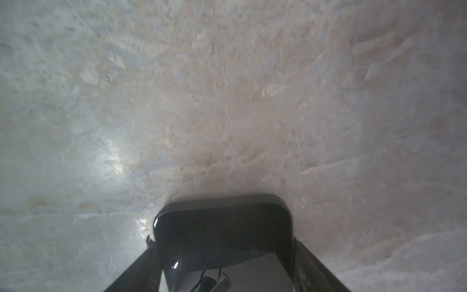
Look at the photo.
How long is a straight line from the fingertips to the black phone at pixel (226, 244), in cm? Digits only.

1.1

